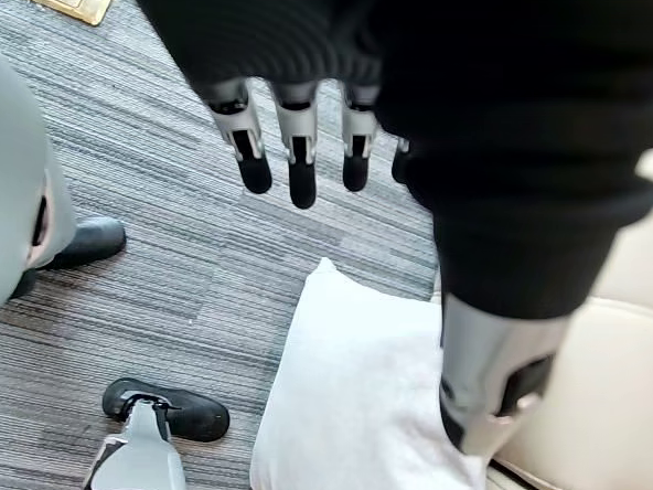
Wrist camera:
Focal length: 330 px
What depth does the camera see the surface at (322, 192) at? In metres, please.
It's roughly 0.662 m from the lens.
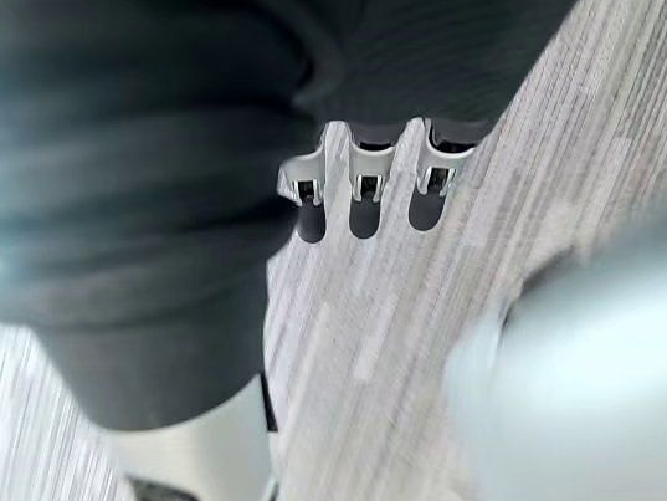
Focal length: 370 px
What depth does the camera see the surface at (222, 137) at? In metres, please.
It's roughly 0.052 m from the lens.
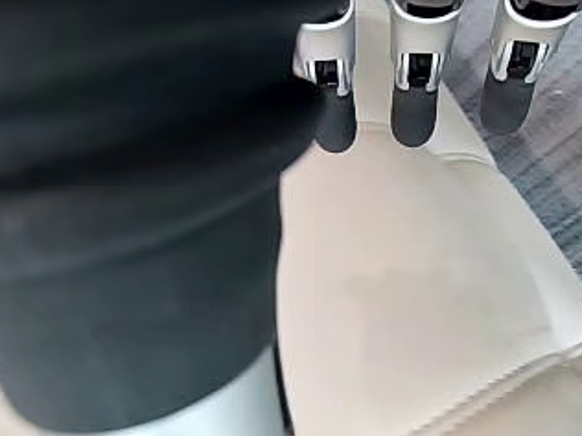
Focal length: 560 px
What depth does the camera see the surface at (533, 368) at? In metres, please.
It's roughly 0.324 m from the lens.
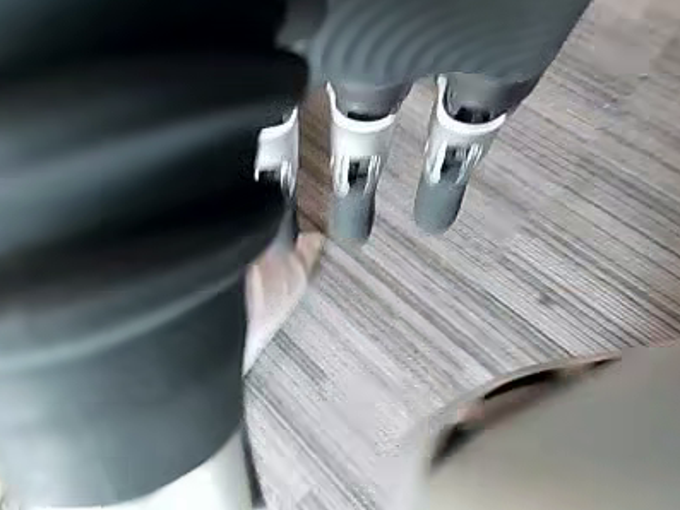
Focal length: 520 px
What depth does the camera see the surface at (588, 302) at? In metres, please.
It's roughly 0.503 m from the lens.
